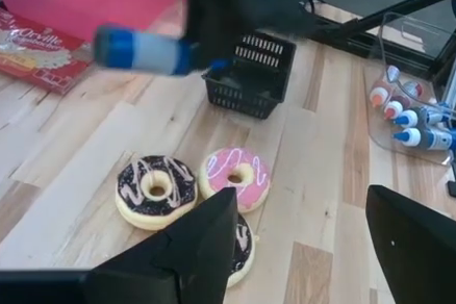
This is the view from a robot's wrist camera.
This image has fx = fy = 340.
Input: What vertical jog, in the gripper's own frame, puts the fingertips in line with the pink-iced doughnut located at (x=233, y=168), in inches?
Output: 4.3 inches down
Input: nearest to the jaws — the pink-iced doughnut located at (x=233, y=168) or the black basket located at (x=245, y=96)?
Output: the pink-iced doughnut
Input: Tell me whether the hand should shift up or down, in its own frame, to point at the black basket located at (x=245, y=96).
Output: down
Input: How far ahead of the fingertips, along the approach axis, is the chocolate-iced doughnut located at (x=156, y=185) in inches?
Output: 8.6 inches
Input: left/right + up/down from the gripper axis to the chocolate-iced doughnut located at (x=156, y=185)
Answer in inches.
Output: 5.4 inches left and 4.3 inches down
